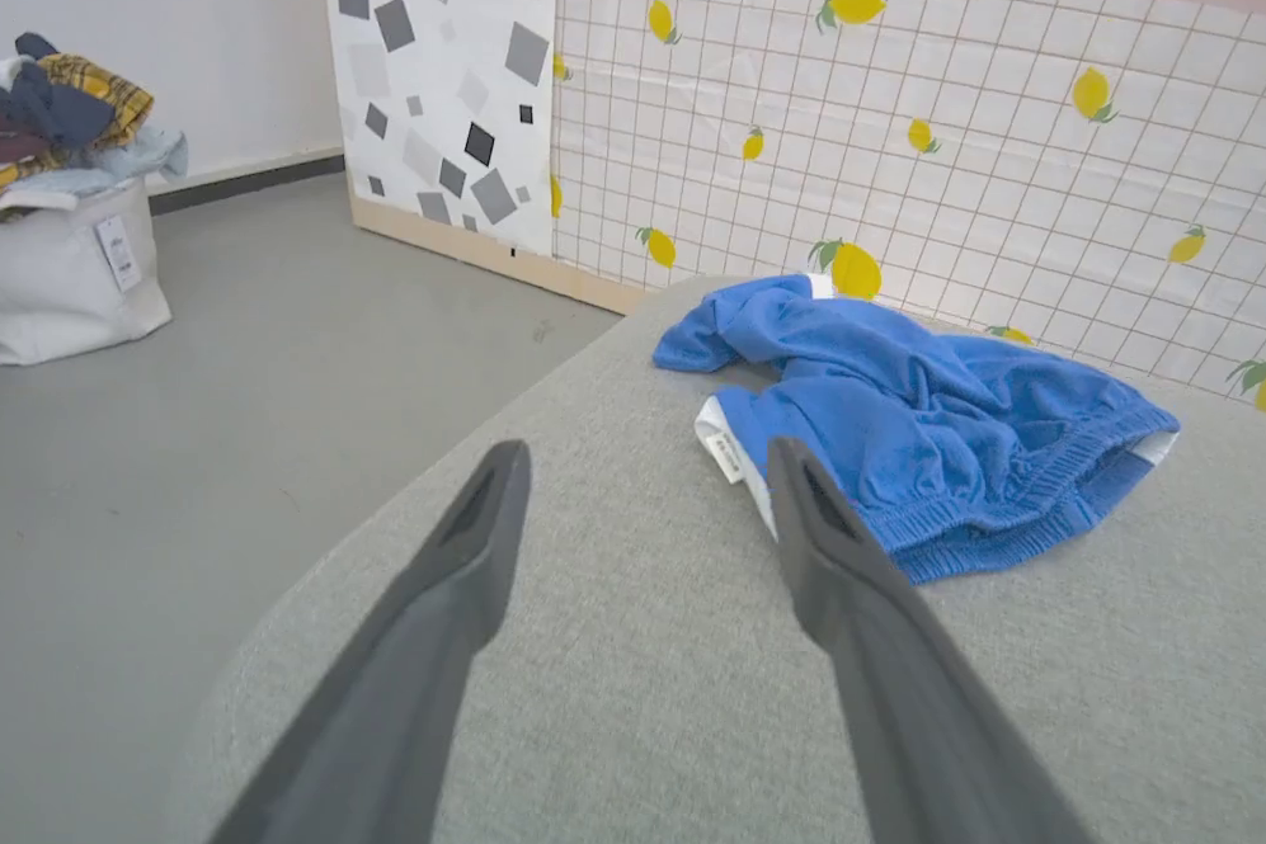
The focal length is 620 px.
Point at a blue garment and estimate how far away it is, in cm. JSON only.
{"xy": [972, 435], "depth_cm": 26.5}
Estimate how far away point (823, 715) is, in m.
0.207
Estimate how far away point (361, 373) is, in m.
1.012
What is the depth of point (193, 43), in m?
1.379
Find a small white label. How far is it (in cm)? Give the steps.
Pixel: (113, 232)
Endpoints: (105, 218), (133, 285)
Span in the image = √((133 − 105)² + (285 − 218)²) = 73 px
Real span ≈ 10.7 cm
Depth = focal length × real span / span in the image = 620 × 10.7 / 73 = 90.9 cm
